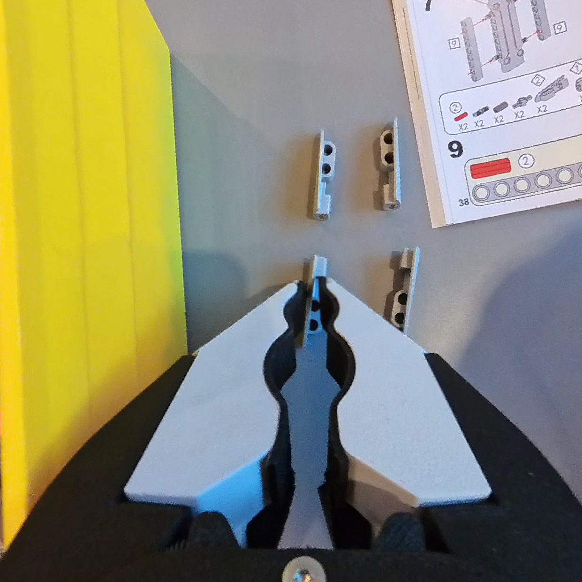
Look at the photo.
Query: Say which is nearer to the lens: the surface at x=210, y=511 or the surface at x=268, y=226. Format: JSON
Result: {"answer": "surface at x=210, y=511"}
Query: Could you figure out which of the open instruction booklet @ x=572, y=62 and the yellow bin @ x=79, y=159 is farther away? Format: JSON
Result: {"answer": "open instruction booklet"}
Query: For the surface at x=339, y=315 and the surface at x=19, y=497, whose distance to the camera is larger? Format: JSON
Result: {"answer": "surface at x=339, y=315"}
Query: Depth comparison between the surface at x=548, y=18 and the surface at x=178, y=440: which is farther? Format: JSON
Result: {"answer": "surface at x=548, y=18"}
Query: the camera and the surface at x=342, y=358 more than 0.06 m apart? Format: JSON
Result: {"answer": true}
